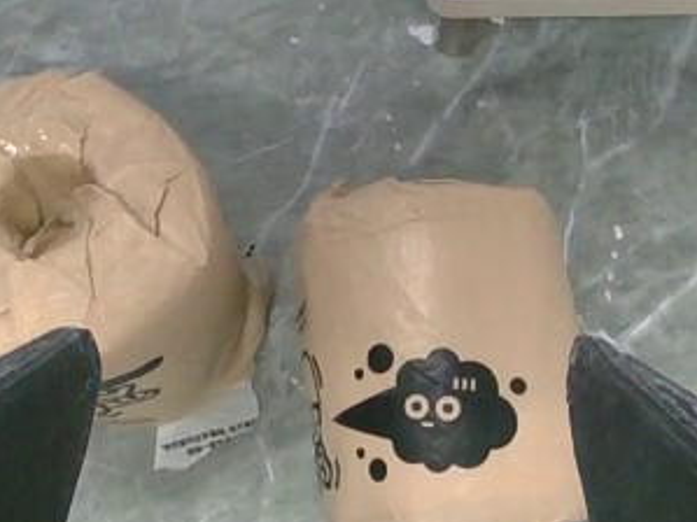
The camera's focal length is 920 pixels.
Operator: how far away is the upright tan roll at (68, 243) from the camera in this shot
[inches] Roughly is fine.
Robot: 12 inches
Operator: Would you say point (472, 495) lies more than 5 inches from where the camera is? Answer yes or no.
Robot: yes
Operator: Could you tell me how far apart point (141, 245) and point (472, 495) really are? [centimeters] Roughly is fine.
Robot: 13 centimeters
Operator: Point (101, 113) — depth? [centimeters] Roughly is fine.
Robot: 32 centimeters
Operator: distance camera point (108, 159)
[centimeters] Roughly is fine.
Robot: 31 centimeters
